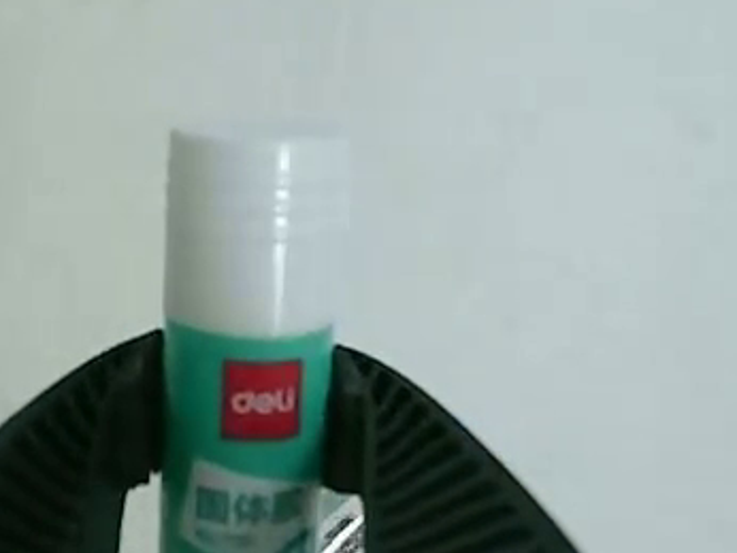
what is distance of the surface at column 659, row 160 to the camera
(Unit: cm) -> 32.8
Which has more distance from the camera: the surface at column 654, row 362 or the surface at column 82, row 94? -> surface at column 654, row 362
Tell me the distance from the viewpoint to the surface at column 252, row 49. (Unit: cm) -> 28.9
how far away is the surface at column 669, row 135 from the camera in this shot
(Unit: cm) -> 33.0
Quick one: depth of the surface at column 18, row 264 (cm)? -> 26.8
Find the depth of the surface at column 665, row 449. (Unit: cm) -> 32.5
